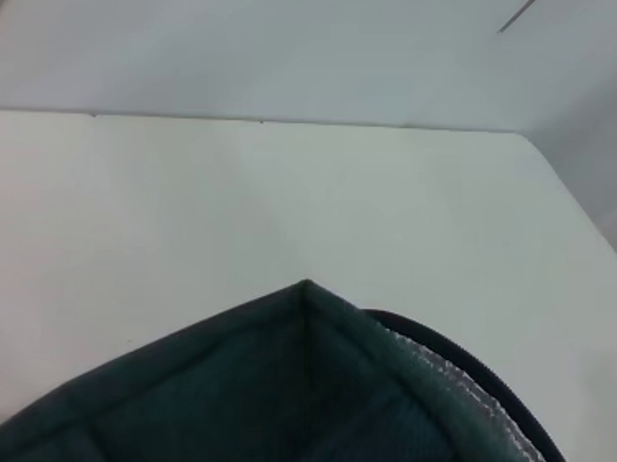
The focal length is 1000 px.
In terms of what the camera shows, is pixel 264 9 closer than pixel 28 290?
No

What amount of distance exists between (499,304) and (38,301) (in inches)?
13.47

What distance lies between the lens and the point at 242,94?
569mm

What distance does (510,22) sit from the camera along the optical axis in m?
0.659

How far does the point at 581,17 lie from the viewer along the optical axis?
27.91 inches

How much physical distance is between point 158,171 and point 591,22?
0.374 metres

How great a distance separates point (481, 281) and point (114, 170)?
27.8 centimetres

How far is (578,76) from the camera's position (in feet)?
2.657

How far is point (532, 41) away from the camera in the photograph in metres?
0.704

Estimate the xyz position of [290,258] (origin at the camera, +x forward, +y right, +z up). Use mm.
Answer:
(540, -10, -15)

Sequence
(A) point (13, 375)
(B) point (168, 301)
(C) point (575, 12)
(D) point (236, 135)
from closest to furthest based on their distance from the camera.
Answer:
(A) point (13, 375) → (B) point (168, 301) → (D) point (236, 135) → (C) point (575, 12)

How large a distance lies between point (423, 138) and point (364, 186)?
0.396ft

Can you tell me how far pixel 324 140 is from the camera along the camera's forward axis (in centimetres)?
64.7

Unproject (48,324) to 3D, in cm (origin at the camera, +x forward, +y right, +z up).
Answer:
(40.6, -10.3, -3.7)

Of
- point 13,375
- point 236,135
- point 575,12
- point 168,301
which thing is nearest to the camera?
point 13,375

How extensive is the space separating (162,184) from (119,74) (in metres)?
0.059

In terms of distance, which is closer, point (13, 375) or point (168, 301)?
point (13, 375)

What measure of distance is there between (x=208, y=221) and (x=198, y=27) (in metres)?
0.098

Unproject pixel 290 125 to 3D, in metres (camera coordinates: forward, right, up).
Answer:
(0.630, -0.011, 0.067)

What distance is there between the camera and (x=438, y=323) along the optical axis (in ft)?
1.952

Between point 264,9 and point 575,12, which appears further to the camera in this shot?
point 575,12

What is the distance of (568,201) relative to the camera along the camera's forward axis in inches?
33.83

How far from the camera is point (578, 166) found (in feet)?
3.407
